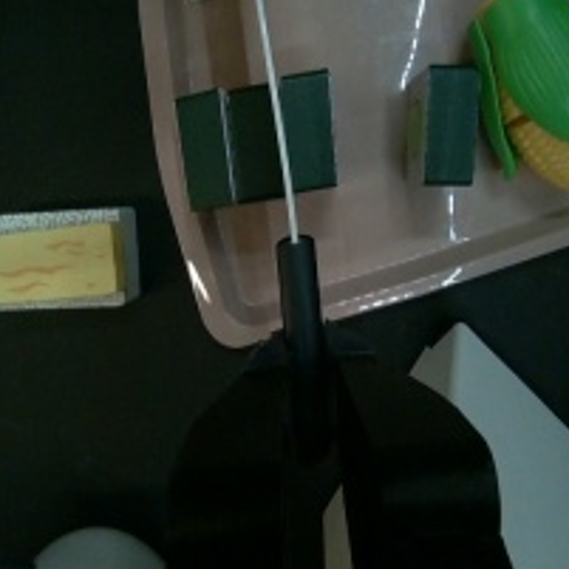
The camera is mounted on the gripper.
### How far away from the viewer does the spot at (417, 247) sit? Use a full sentence.
The z-distance from the camera to the spot at (417, 247) is 226 mm.

### Of the spot at (516, 49) and the spot at (151, 525), is the latter farther from the camera? Answer yes or no.
Yes.

### What's the depth to the spot at (21, 60)? Use a full sentence.
The image puts the spot at (21, 60) at a depth of 235 mm.

### Kindly provide the distance between the spot at (21, 60) and the spot at (151, 525). Use a full sentence.
The distance of the spot at (21, 60) from the spot at (151, 525) is about 203 mm.

